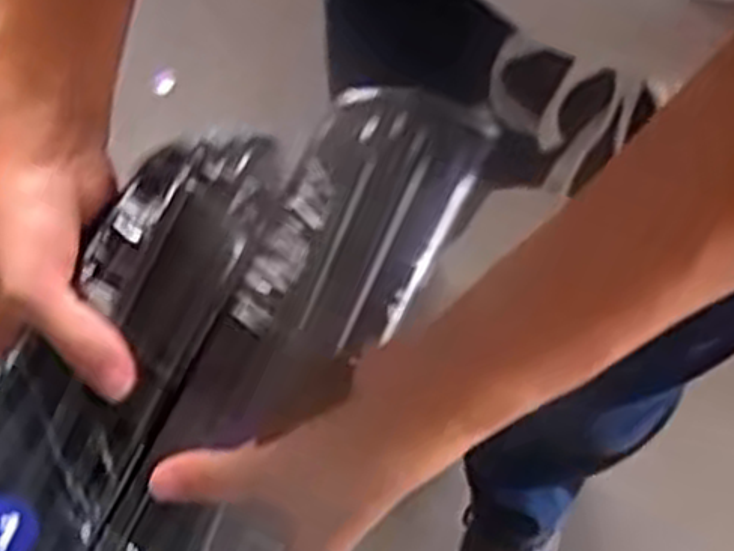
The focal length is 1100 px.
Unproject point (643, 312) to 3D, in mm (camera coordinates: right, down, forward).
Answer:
(89, 14, 384)

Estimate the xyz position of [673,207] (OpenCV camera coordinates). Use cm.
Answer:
(9.9, -2.1, 38.9)

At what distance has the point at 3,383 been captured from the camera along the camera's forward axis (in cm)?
41.2

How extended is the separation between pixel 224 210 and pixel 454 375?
0.116 meters

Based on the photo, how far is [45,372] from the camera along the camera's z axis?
0.415 m

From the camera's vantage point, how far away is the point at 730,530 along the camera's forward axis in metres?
1.351

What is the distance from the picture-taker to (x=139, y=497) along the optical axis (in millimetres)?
415

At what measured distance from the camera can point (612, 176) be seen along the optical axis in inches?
15.86

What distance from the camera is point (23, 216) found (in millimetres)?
407

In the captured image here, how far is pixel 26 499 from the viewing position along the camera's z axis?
0.400 m

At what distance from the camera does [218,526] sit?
0.414 m

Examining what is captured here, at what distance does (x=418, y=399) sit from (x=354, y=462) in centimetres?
3.2

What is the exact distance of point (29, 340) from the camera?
417 millimetres

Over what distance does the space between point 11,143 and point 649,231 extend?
0.231 metres

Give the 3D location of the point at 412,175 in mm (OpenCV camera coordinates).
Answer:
(17, -39, 467)
